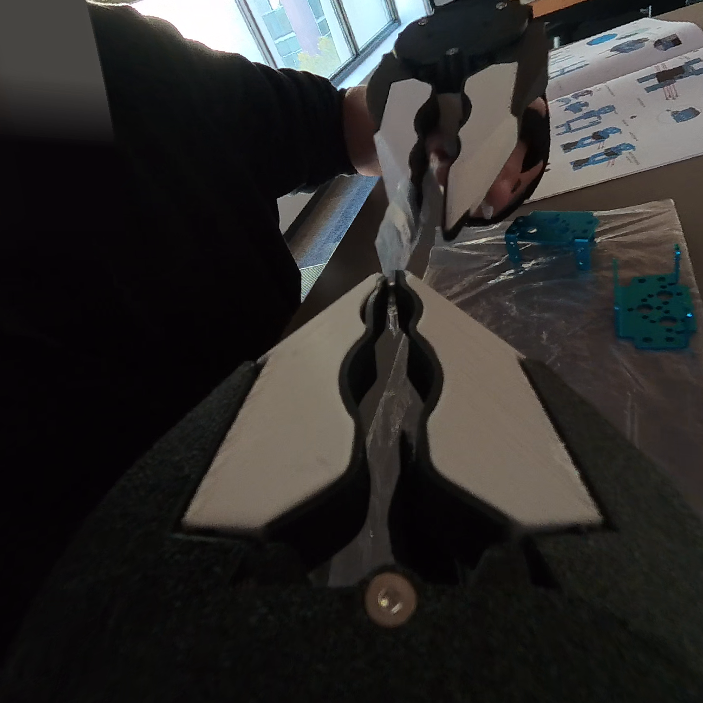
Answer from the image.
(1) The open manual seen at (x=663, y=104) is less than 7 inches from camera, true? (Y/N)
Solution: N.
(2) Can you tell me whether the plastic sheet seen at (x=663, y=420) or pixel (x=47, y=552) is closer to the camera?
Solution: The closer one is the plastic sheet seen at (x=663, y=420).
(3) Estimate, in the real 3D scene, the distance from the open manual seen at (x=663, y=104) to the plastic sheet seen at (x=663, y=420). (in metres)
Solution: I'd say 0.355 metres.
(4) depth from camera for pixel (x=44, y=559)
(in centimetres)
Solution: Pixel (x=44, y=559) sits about 28.6 centimetres away.
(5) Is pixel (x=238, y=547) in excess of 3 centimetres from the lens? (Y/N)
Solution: Y.
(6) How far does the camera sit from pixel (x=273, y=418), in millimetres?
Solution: The camera is 84 millimetres from pixel (x=273, y=418).
